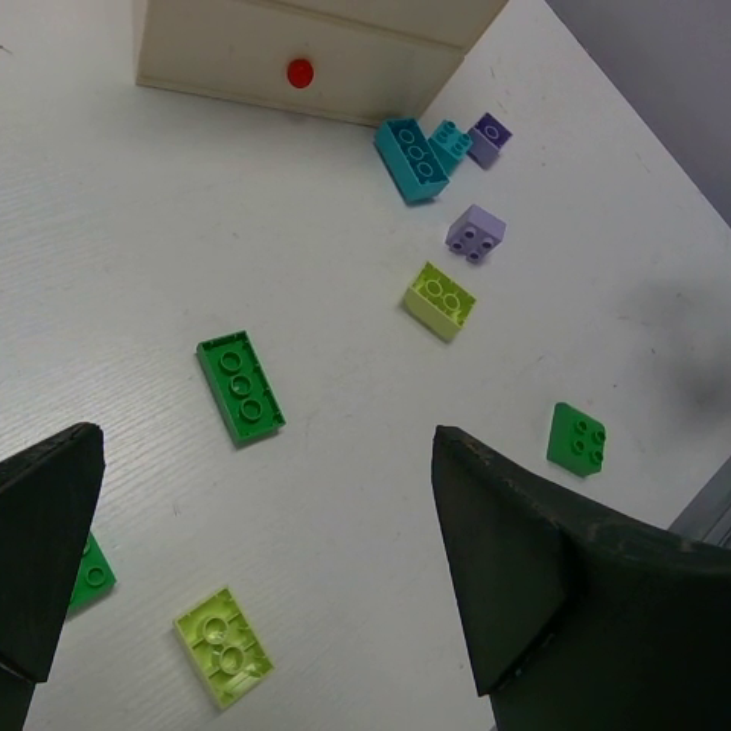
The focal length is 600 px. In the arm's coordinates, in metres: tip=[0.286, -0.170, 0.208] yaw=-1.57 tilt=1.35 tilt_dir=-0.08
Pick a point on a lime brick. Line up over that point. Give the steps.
Lime brick: pixel (230, 661)
Where the gripper would land: (150, 553)
Gap right in the image ~ 0.044 m
Gap up in the image ~ -0.052 m
Image right, in the arm's axes = (cos(yaw), sin(yaw)) = (cos(-1.57), sin(-1.57)) = (0.001, -1.000)
Image up, in the arm's axes = (-sin(yaw), cos(yaw)) = (1.000, 0.001)
Move = gap right * image right + gap up * image up = 0.044 * (0.001, -1.000) + (-0.052) * (1.000, 0.001) = (-0.052, -0.044) m
Target = tip + move = (0.286, -0.170) + (-0.052, -0.044) = (0.234, -0.214) m
Distance to move = sqrt((-0.052)**2 + (-0.044)**2) = 0.068 m
Lined up to begin with (within 0.02 m)? 0.068 >= 0.02, so no
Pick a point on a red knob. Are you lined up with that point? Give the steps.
Red knob: pixel (299, 69)
Where the gripper would land: (150, 553)
Gap right in the image ~ 0.061 m
Gap up in the image ~ 0.330 m
Image right, in the arm's axes = (cos(yaw), sin(yaw)) = (cos(-1.57), sin(-1.57)) = (0.001, -1.000)
Image up, in the arm's axes = (-sin(yaw), cos(yaw)) = (1.000, 0.001)
Move = gap right * image right + gap up * image up = 0.061 * (0.001, -1.000) + 0.330 * (1.000, 0.001) = (0.330, -0.061) m
Target = tip + move = (0.286, -0.170) + (0.330, -0.061) = (0.616, -0.231) m
Distance to move = sqrt(0.330**2 + (-0.061)**2) = 0.336 m
Lined up (within 0.02 m)? 0.336 >= 0.02, so no
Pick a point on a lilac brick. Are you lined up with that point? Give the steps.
Lilac brick: pixel (477, 232)
Where the gripper would land: (150, 553)
Gap right in the image ~ 0.213 m
Gap up in the image ~ 0.242 m
Image right, in the arm's axes = (cos(yaw), sin(yaw)) = (cos(-1.57), sin(-1.57)) = (0.001, -1.000)
Image up, in the arm's axes = (-sin(yaw), cos(yaw)) = (1.000, 0.001)
Move = gap right * image right + gap up * image up = 0.213 * (0.001, -1.000) + 0.242 * (1.000, 0.001) = (0.242, -0.213) m
Target = tip + move = (0.286, -0.170) + (0.242, -0.213) = (0.528, -0.383) m
Distance to move = sqrt(0.242**2 + (-0.213)**2) = 0.322 m
Lined up (within 0.02 m)? 0.322 >= 0.02, so no
